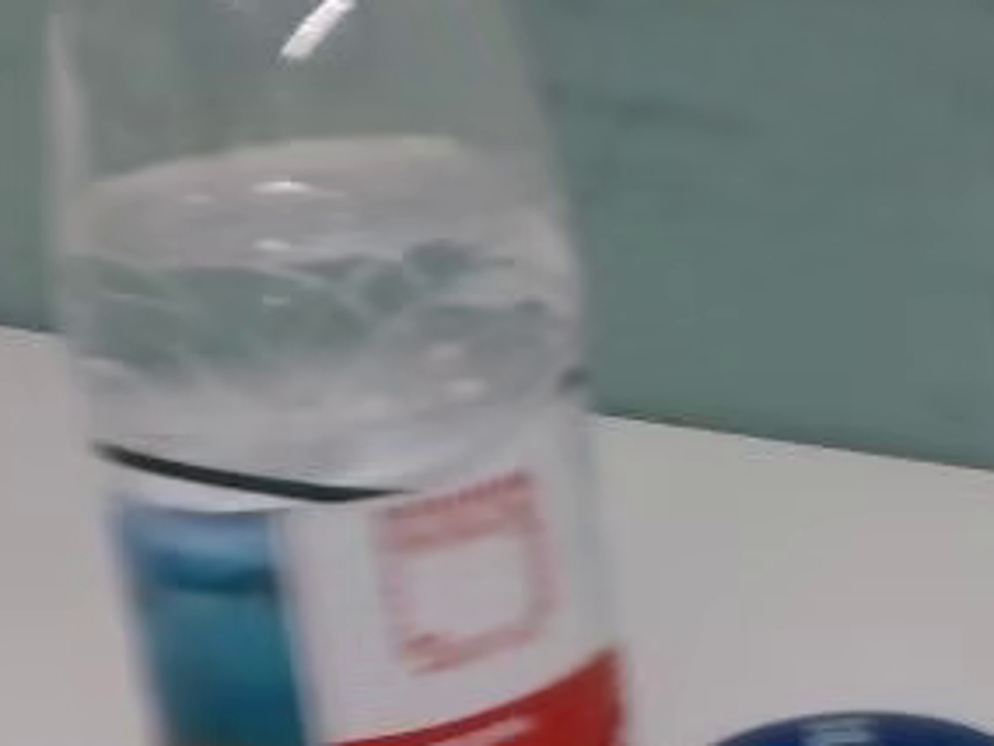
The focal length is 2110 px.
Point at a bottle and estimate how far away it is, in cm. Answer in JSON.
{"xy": [313, 236], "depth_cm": 24.2}
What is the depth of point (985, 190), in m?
0.562
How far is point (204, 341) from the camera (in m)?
0.242
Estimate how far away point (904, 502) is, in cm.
57.0
